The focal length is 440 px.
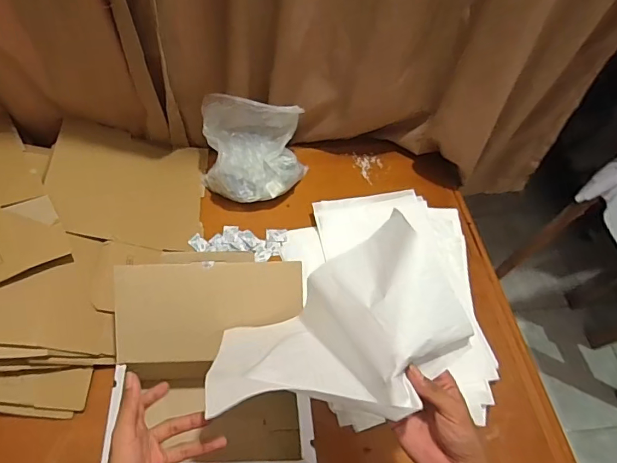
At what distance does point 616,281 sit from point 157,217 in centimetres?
153.6

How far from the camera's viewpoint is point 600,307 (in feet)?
5.558

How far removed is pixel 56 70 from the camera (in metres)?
0.726

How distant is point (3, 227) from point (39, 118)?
27.8cm

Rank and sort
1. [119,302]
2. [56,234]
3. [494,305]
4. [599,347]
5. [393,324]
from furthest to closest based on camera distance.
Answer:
[599,347], [494,305], [56,234], [119,302], [393,324]

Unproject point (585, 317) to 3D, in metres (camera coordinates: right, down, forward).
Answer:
(0.948, 0.303, 1.733)

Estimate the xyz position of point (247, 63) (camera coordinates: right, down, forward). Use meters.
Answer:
(-0.116, -0.302, 0.776)

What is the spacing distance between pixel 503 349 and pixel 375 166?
1.426ft

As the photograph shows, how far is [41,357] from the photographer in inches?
25.18

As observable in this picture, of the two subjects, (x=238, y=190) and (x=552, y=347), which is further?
(x=552, y=347)

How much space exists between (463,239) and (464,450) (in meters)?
0.519

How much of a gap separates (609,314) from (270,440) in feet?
4.732

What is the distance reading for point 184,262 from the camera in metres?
0.621

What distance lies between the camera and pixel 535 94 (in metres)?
0.874

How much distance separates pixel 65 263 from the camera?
0.702 m

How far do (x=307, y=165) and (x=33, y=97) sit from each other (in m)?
0.581

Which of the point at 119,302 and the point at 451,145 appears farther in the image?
the point at 451,145

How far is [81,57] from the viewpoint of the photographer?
2.308ft

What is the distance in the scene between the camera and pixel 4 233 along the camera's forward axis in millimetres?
667

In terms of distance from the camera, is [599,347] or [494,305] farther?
[599,347]

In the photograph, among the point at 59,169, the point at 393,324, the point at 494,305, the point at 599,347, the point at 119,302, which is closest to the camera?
the point at 393,324

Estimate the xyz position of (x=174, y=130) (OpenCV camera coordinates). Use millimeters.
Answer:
(-284, -210, 872)

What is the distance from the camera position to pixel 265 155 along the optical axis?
34.74 inches
